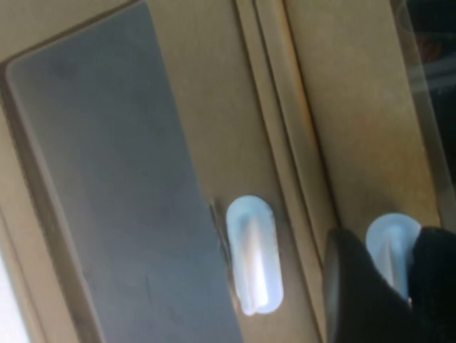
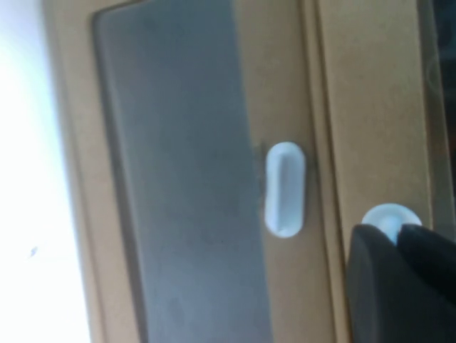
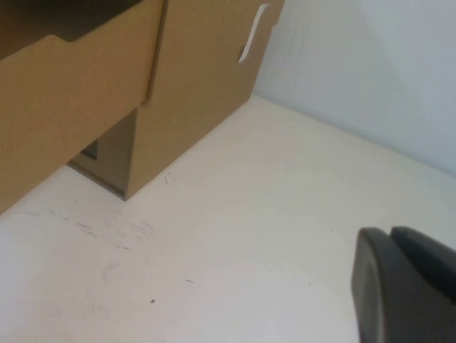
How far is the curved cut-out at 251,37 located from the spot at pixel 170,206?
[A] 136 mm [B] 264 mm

B

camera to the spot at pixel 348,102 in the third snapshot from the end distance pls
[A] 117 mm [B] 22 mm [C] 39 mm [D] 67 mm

A

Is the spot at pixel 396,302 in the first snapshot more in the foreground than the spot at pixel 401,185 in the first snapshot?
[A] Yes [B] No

A

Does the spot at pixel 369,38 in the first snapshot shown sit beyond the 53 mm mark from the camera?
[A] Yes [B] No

A

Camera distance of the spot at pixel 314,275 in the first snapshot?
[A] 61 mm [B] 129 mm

B

